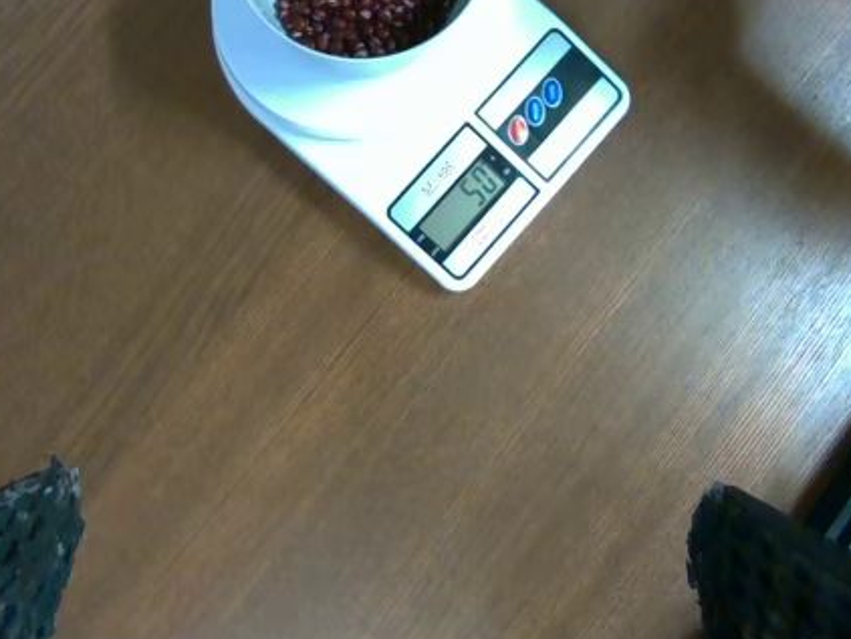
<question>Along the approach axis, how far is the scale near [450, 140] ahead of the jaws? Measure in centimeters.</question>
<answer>28.1</answer>
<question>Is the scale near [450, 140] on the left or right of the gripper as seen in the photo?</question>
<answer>right</answer>
